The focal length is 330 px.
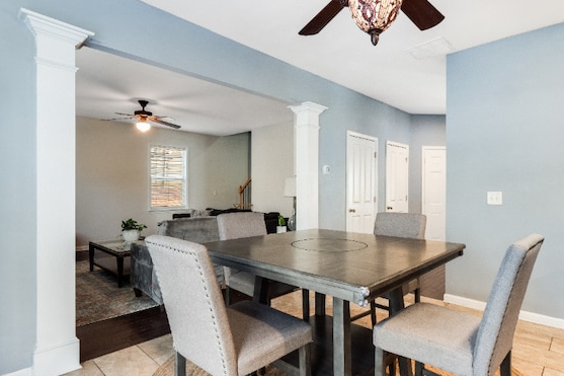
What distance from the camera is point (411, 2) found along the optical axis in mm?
1613

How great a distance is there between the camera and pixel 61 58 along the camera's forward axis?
2.13m

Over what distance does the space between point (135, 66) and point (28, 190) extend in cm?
224

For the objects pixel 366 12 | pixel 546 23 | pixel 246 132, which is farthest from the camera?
pixel 246 132

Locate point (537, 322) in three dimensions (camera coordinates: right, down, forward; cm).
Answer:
(224, 118, 283)

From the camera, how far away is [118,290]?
12.8 feet

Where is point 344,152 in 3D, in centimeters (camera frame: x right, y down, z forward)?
(86, -48, 446)

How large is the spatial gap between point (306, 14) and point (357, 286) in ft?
7.38

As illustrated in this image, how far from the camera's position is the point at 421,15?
1.71m

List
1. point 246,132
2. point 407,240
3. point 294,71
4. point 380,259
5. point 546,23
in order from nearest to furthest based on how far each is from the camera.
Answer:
point 380,259, point 407,240, point 546,23, point 294,71, point 246,132

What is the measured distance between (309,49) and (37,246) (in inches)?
108

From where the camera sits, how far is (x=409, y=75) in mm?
3934

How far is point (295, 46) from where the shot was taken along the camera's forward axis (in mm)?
3208

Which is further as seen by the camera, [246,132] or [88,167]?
[246,132]

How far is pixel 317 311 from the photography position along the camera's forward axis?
93.3 inches

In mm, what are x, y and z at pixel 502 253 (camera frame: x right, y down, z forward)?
(2072, 616, 3031)

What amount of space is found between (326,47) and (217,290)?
2.73 meters

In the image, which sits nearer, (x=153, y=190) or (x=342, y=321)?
(x=342, y=321)

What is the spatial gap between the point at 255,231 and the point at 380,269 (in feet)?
4.83

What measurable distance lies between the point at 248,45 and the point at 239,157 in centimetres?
522

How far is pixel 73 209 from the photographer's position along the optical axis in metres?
2.20

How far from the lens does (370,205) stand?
501 centimetres

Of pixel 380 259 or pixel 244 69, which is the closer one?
pixel 380 259
